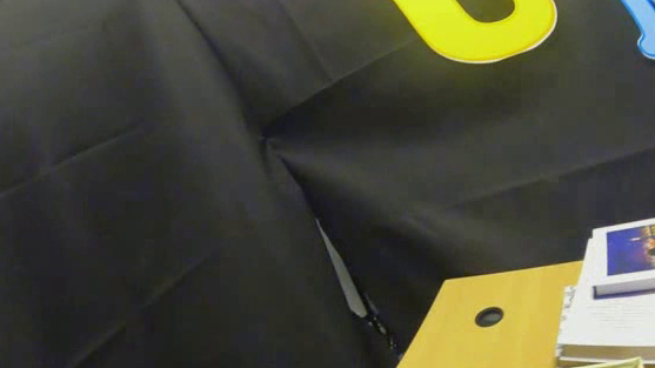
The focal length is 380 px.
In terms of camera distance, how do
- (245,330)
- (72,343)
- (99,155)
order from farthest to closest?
(245,330) → (99,155) → (72,343)

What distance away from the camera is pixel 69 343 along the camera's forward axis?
1.708 feet

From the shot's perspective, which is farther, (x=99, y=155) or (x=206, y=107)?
(x=206, y=107)

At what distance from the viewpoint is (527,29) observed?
1.977 ft

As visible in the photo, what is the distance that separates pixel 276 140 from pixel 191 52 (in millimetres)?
362

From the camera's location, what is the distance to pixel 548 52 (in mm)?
600

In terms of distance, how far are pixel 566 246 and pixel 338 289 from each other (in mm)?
584

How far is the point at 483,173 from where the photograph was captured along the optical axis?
0.77 metres

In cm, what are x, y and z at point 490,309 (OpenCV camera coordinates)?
(32.1, 25.8, 65.7)

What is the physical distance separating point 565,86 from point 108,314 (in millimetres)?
988

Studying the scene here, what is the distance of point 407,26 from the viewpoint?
73.4 cm

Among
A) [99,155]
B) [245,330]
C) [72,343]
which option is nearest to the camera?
[72,343]

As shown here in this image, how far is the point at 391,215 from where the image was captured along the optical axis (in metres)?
0.93

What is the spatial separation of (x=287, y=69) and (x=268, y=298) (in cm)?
64.1

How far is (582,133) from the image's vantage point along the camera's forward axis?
0.62 meters

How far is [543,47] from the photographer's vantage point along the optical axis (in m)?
0.60

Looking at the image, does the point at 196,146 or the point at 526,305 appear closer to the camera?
the point at 526,305

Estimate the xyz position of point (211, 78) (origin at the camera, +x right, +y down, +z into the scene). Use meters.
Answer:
(-0.283, -0.321, 0.924)

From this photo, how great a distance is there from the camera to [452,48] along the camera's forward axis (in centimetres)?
70.6

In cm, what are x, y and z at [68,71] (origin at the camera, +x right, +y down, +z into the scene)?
(-55.2, -32.8, 69.2)

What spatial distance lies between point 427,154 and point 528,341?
18.99 inches

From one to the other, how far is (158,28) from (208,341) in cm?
90.8
